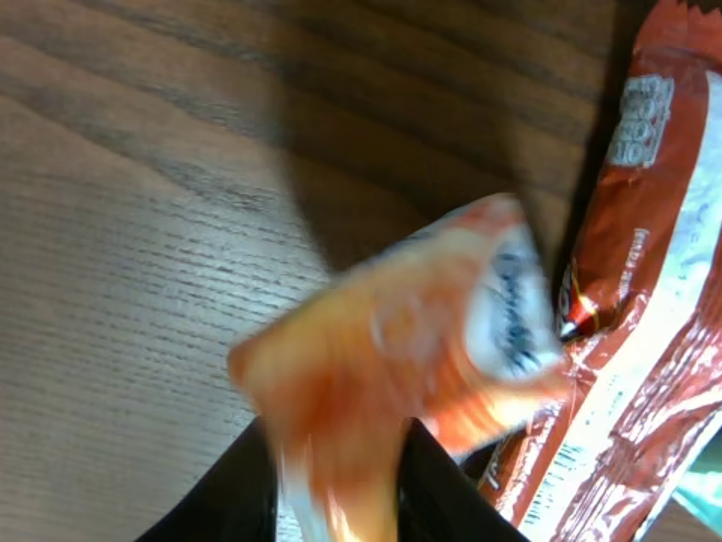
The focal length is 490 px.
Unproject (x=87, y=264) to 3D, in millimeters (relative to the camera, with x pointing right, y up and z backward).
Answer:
(-79, 2, -136)

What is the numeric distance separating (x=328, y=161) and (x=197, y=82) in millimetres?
38

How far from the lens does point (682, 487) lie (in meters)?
0.157

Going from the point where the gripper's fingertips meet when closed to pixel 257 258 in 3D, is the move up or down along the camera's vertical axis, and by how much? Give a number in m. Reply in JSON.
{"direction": "up", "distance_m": 0.038}

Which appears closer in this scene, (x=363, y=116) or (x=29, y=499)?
(x=363, y=116)

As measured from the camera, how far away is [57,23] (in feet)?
0.372

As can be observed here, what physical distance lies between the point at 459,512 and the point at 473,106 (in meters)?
0.097

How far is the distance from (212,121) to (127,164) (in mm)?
27

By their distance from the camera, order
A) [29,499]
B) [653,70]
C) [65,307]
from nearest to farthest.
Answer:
[653,70] → [65,307] → [29,499]

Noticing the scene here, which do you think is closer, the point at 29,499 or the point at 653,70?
the point at 653,70

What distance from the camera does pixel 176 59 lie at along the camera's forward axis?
0.387ft

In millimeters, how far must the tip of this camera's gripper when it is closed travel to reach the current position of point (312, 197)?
66

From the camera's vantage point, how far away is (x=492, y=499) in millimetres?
146

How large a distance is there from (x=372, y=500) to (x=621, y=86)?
11.4cm

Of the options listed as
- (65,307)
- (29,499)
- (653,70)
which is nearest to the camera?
(653,70)

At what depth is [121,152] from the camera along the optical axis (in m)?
0.125

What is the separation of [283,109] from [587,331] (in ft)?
0.311

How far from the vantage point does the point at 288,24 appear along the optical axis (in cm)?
11.6

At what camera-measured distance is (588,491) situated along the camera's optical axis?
5.46 inches

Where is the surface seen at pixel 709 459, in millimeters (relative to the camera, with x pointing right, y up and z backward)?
(105, -57, -153)

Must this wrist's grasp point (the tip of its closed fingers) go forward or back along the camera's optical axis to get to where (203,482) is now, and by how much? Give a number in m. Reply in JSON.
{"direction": "back", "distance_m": 0.028}

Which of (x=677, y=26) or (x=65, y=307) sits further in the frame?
(x=65, y=307)

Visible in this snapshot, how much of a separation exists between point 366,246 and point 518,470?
0.077 meters

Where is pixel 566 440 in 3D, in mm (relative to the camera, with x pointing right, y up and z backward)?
(56, -46, -136)

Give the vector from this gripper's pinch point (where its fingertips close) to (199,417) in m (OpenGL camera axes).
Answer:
(-0.046, -0.014, -0.062)

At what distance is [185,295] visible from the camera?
141 mm

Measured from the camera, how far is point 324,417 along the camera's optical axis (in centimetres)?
8.8
